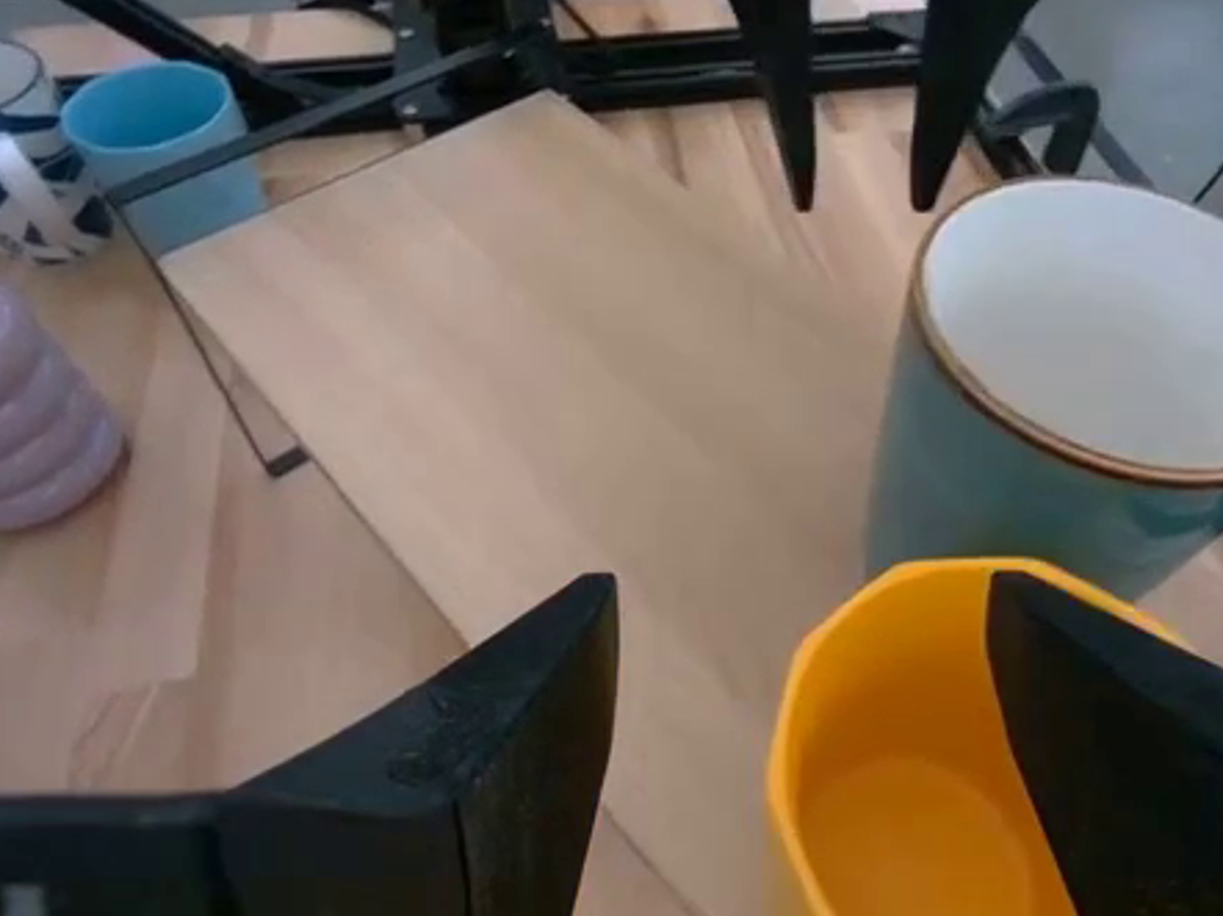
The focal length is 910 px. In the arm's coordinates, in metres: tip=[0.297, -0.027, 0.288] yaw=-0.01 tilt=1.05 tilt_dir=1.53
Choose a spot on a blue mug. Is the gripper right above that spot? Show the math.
Blue mug: pixel (1119, 377)
Spot straight below the gripper: (775, 775)
Gap right in the picture ≈ 0.077 m
Gap up in the picture ≈ 0.083 m
Picture right, in the arm's axes = (cos(yaw), sin(yaw)) = (cos(-0.01), sin(-0.01)) = (1.000, -0.010)
Picture up, in the arm's axes = (-sin(yaw), cos(yaw)) = (0.010, 1.000)
Move = gap right × picture right + gap up × picture up = 0.077 × (1.000, -0.010) + 0.083 × (0.010, 1.000) = (0.078, 0.082) m
New position = tip + move = (0.297, -0.027) + (0.078, 0.082) = (0.375, 0.055) m
Distance to move = √(0.078² + 0.082²) = 0.113 m
Lined up (within 0.02 m)? 0.113 ≥ 0.02, so no
